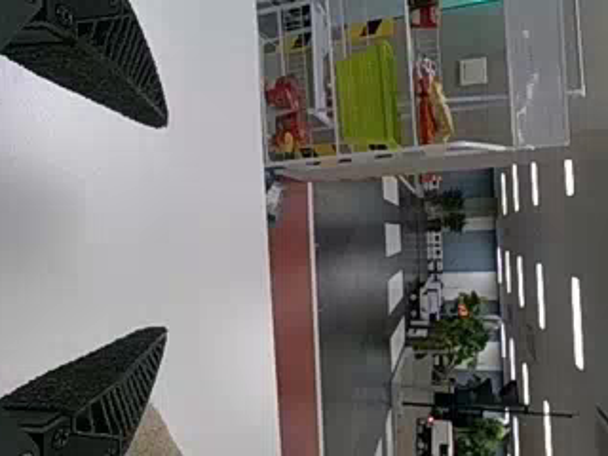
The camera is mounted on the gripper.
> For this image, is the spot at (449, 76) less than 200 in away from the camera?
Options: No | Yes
Yes
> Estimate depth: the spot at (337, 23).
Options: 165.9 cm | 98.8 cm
165.9 cm
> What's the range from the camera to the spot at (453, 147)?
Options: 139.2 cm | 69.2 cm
139.2 cm
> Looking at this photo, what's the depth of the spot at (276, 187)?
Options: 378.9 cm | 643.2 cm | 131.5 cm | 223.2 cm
223.2 cm
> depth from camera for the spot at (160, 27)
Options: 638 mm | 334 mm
334 mm
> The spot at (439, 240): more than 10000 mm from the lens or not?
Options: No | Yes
No
